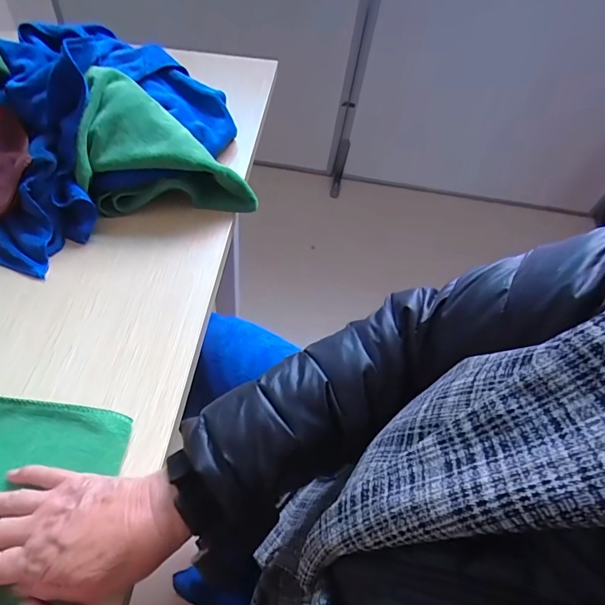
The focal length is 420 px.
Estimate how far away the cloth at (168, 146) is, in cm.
53.7
